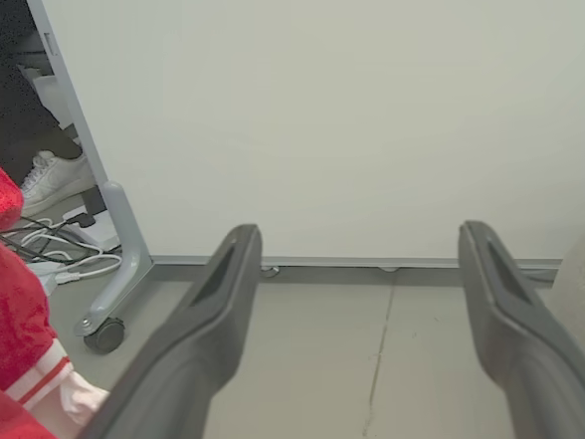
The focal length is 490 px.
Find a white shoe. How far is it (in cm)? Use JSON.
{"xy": [60, 178], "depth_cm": 143.0}
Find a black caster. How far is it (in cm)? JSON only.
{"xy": [103, 340], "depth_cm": 85.5}
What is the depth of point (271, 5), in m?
0.700
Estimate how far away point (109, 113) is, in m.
0.830
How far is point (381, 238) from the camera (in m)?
0.878
